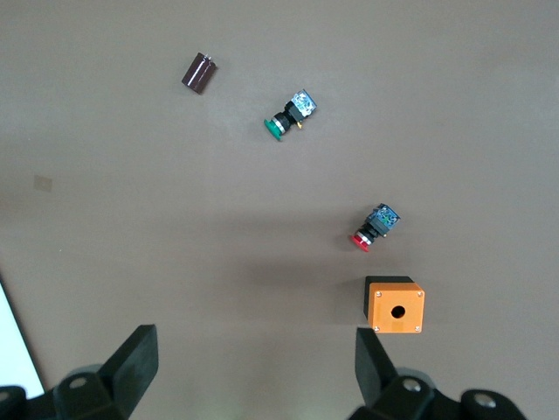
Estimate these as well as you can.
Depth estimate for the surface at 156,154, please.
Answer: 54.6 cm.
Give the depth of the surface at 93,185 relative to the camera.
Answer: 55.7 cm.
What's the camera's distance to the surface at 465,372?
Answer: 60.6 cm.
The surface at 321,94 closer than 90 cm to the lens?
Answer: Yes.
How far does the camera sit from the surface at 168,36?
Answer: 51.3 cm.
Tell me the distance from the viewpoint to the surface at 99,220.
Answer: 56.8 cm.
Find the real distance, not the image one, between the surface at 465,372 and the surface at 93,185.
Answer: 72.6 cm.
